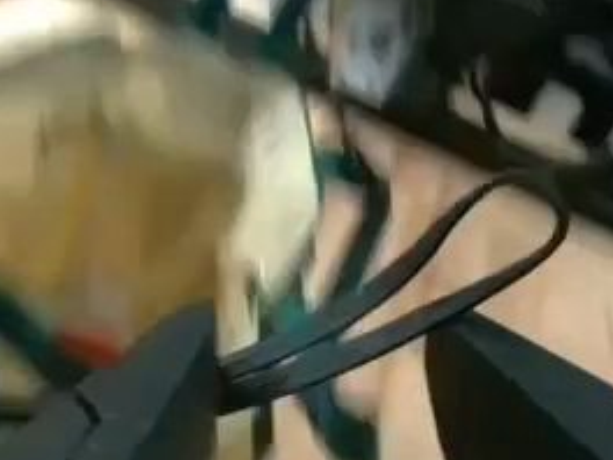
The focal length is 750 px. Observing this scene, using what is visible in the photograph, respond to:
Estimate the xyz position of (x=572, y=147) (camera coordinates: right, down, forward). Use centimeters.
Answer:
(24.4, -7.7, 70.7)

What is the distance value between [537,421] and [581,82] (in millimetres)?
949

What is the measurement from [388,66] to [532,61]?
14.52 inches

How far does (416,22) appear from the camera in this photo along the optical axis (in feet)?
2.038

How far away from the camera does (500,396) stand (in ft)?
0.273

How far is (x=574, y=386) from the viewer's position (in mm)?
80

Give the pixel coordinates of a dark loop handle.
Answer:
(402,305)

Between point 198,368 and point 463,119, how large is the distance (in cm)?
62.3

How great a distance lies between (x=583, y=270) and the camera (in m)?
0.582

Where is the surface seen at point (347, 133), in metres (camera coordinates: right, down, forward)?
(0.033, -0.082, 0.635)

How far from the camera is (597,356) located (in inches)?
19.40

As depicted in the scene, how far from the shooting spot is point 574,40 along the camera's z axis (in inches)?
36.99

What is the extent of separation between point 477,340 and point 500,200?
554 millimetres

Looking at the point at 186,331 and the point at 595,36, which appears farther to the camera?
the point at 595,36

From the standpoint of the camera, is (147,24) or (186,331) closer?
(186,331)

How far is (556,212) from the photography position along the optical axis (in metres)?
0.648

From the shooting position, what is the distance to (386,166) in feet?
1.995
